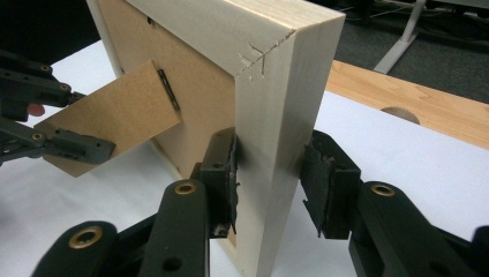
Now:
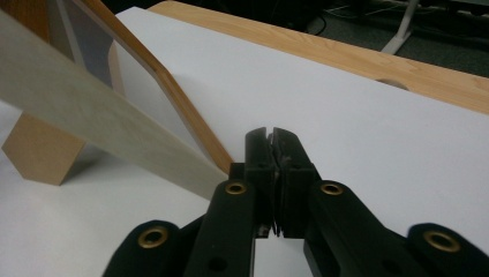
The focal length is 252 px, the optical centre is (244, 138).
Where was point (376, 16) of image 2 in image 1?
[380, 18]
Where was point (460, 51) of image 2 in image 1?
[466, 55]
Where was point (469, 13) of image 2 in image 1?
[476, 15]
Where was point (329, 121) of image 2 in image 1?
hidden
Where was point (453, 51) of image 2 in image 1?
[459, 55]
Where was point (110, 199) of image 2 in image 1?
hidden
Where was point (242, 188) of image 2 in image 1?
on the gripper
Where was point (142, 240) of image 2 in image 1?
on the gripper
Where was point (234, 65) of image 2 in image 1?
hidden
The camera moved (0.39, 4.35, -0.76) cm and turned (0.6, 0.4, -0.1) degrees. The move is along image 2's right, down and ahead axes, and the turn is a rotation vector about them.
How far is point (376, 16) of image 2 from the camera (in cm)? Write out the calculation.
Same point in image 1: (380, 18)
Lens distortion: small
Without the rotation = (380, 18) rotated by (-0.6, -0.4, 0.1) degrees = (377, 22)
Parallax in y = 22 - 16 = 6 px, too small to triangulate
Depth by eye ≈ 167.1 cm
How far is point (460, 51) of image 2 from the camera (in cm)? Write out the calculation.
Same point in image 1: (466, 55)
Lens distortion: small
Without the rotation = (466, 55) rotated by (-0.6, -0.4, 0.1) degrees = (462, 59)
Parallax in y = 59 - 51 = 8 px, too small to triangulate
Depth by eye ≈ 132.0 cm
